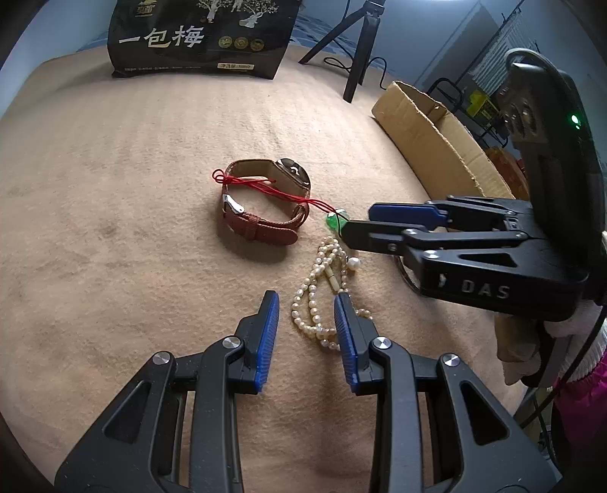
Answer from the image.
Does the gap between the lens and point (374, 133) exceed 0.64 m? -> No
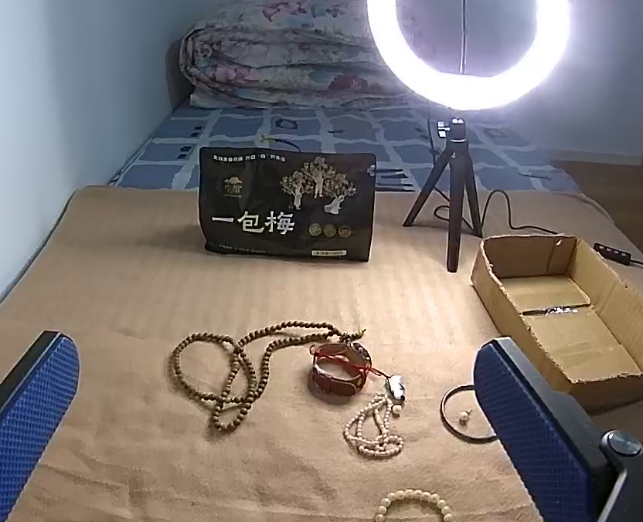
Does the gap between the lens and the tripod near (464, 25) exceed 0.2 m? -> Yes
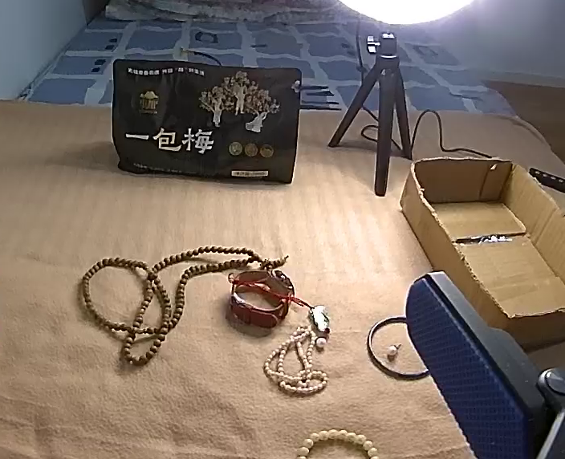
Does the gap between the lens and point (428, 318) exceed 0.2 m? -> No
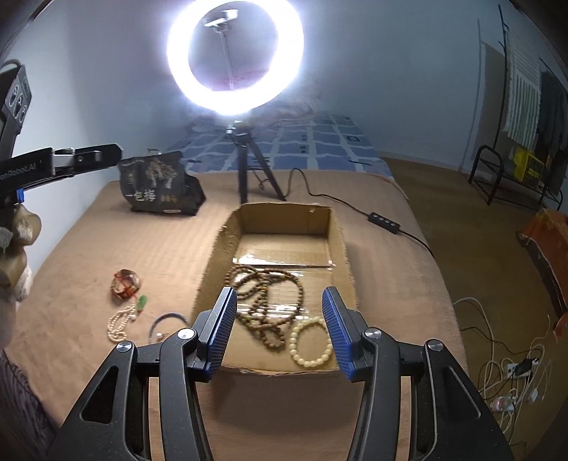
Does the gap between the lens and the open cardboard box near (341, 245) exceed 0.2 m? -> Yes
